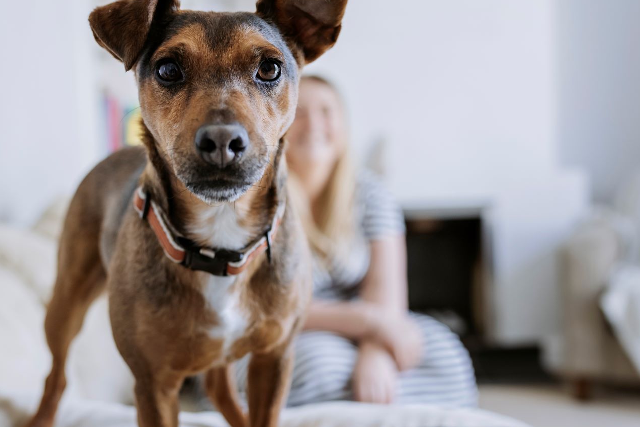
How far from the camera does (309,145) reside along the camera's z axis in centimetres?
188

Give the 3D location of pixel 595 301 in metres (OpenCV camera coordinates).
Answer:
(1.20, 0.38, 3.17)

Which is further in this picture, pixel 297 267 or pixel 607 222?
pixel 607 222

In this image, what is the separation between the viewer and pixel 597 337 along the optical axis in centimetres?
317

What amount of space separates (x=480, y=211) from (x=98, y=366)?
2.40 meters

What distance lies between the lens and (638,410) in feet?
10.1

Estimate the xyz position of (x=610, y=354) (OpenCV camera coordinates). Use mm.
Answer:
(1262, 611, 3177)

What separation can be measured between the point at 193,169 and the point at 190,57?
15cm

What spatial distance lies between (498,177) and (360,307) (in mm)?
2537

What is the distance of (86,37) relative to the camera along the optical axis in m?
4.01

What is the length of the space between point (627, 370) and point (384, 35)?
2.16 m

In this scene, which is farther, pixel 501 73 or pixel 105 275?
pixel 501 73

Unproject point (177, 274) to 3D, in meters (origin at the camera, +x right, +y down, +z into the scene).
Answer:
(-0.17, 0.07, 0.85)

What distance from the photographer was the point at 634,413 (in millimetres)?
3045

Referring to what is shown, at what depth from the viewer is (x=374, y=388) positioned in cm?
162

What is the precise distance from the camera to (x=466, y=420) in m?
1.04

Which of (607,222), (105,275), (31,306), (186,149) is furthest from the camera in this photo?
(607,222)

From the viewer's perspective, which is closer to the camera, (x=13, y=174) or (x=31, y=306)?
(x=31, y=306)

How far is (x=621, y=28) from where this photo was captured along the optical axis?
429 centimetres

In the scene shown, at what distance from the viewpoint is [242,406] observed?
4.59ft

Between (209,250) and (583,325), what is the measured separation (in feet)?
8.86

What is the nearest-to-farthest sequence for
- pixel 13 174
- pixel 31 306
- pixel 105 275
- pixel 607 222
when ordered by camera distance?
pixel 105 275
pixel 31 306
pixel 13 174
pixel 607 222

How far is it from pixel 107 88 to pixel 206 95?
394 cm
